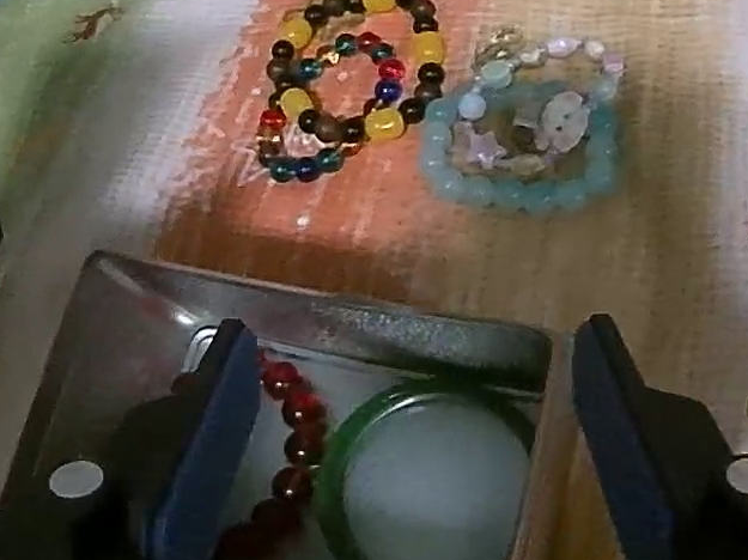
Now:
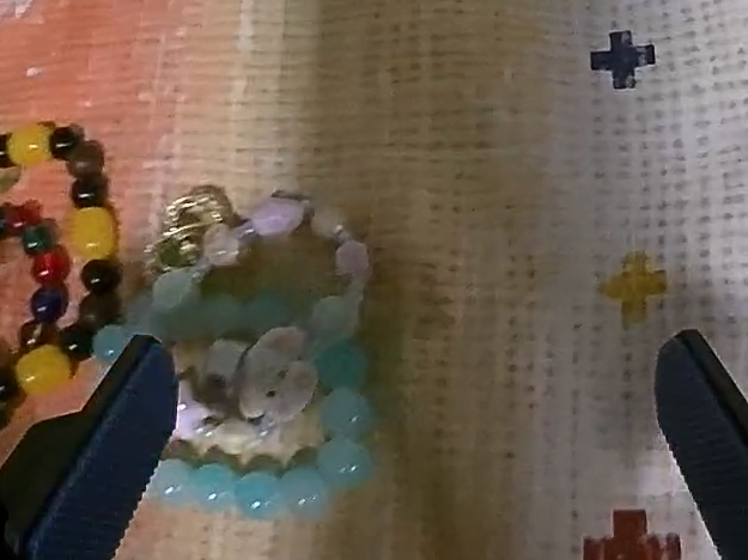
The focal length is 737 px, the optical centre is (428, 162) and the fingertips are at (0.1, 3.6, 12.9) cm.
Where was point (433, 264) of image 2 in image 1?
[660, 73]
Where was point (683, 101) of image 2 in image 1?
out of view
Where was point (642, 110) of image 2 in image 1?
out of view
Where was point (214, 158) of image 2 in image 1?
[518, 13]
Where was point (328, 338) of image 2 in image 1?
[596, 103]
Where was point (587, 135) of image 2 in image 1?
out of view
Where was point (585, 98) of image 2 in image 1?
out of view
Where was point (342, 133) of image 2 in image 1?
[602, 6]
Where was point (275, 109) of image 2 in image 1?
out of view
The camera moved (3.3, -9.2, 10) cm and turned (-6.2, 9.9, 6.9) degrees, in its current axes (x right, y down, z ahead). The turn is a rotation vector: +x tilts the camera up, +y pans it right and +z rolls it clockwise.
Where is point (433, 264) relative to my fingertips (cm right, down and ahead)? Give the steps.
In image 1: (660, 73)
Lens distortion: small
With the camera's turn undone = (660, 73) rotated by (6.2, -9.9, -6.9) degrees = (513, -24)
Parallax in y = -24 - 264 = -288 px
Pixels from centre = -24 - 162 = -186 px
Depth = (focal length · move down - pixels from centre · move ahead) / parallax = (737 · (-9.2) - (-186) · 10) / (-288) = (-6780.4 - (-1860)) / (-288) = -4920.4 / (-288) = 17.1 cm
Right of the camera = (x - centre x) · depth / focal length = (433 - 428) · 17.1 / 737 = 0.1 cm
Down from the camera = (y - centre y) · depth / focal length = (264 - 162) · 17.1 / 737 = 2.4 cm
From the fingertips = (right, down, depth) - fingertips = (0.1, 2.4, 17.1) - (0.1, 3.6, 12.9) = (0.0, -1.2, 4.2) cm
Would the fingertips close on that exact spot? no
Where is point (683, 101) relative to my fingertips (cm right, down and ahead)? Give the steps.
In image 1: out of view, so can't triangulate
Depth ≈ 16.9 cm
Right of the camera ≈ 6.1 cm
Down from the camera ≈ -1.5 cm
From the fingertips = (right, down, depth) - fingertips = (6.1, -1.5, 16.9) - (0.1, 3.6, 12.9) = (6.0, -5.1, 4.0) cm
Would the fingertips close on that exact spot? no
